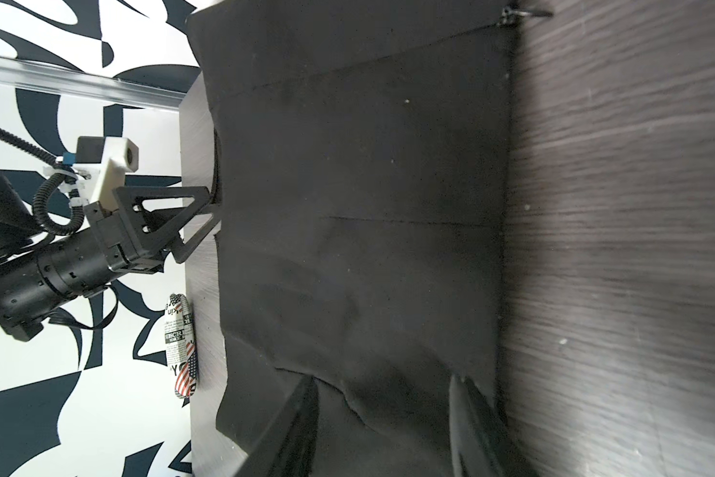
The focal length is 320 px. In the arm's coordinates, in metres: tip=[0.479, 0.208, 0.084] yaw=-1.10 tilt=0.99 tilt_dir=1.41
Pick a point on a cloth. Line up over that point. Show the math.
Cloth: pixel (355, 58)
Spot straight below the gripper: (489, 345)
Gap right in the image ≈ -0.066 m
Gap up in the image ≈ 0.128 m
Image right, in the arm's axes = (cos(yaw), sin(yaw)) = (cos(-1.10), sin(-1.10)) = (0.454, -0.891)
Image up, in the arm's axes = (-sin(yaw), cos(yaw)) = (0.891, 0.454)
Move = gap right × image right + gap up × image up = -0.066 × (0.454, -0.891) + 0.128 × (0.891, 0.454) = (0.084, 0.117) m
New position = tip + move = (0.479, 0.208) + (0.084, 0.117) = (0.563, 0.325) m
Length of the move = √(0.084² + 0.117²) = 0.144 m
Lined up already (within 0.02 m)? 0.144 ≥ 0.02, so no
